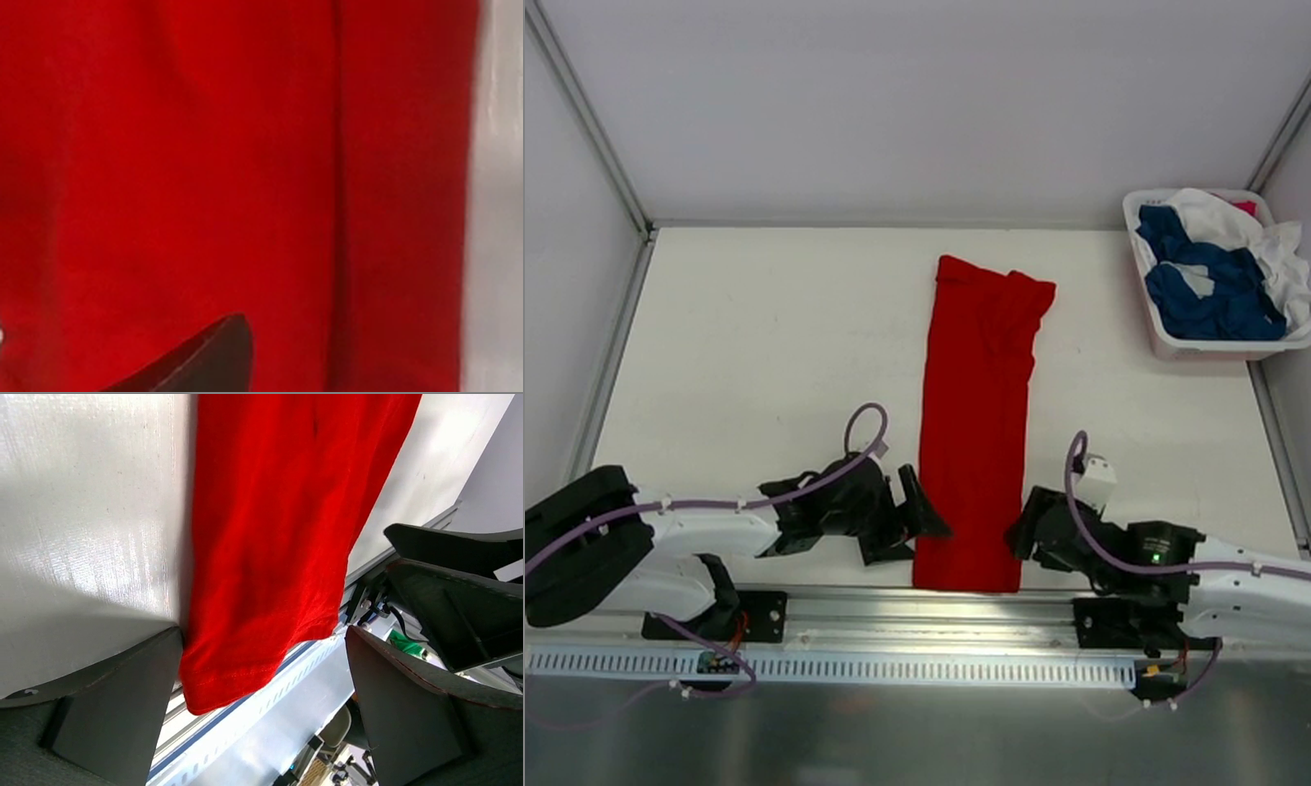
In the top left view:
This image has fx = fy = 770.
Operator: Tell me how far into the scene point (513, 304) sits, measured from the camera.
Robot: 16.4 cm
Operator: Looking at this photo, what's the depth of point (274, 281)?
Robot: 19.2 cm
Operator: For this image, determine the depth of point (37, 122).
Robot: 25.1 cm
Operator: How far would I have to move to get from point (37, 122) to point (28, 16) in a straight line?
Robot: 3.1 cm
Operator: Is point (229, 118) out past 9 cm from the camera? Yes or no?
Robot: yes
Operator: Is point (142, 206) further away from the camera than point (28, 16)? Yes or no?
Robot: no
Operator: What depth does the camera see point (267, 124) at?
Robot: 19.0 cm
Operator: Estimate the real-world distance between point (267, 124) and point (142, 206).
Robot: 4.2 cm
